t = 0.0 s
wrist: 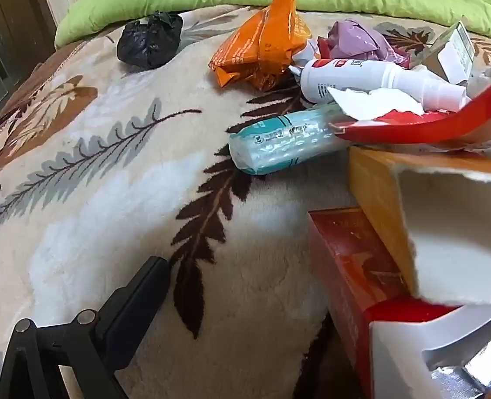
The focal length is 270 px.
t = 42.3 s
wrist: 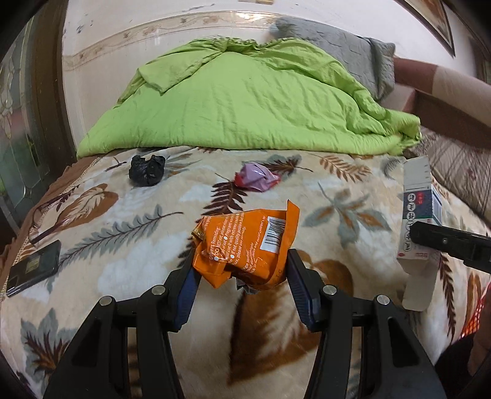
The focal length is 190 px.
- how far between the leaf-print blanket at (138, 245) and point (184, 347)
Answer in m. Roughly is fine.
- Roughly 0.15 m
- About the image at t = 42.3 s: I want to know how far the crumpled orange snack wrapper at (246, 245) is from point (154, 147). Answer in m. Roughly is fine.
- Roughly 0.50 m
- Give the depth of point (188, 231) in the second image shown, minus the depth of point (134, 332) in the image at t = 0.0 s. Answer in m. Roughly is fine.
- 0.16 m
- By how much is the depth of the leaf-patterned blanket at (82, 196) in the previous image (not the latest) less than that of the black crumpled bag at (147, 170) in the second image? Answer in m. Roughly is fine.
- 0.17 m
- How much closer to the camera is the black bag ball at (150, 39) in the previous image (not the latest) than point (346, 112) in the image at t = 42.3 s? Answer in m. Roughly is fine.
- 0.35 m
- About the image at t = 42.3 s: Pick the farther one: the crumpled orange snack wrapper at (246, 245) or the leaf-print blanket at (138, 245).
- The leaf-print blanket
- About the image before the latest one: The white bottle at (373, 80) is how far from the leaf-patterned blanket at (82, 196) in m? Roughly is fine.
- Roughly 0.19 m
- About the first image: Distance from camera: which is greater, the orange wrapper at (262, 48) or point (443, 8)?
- Point (443, 8)
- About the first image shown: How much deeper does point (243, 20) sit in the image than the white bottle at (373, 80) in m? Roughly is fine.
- Roughly 0.18 m
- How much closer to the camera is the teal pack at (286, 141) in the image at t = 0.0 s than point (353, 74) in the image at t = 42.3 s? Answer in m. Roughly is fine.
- 0.54 m
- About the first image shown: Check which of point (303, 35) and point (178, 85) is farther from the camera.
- Point (178, 85)
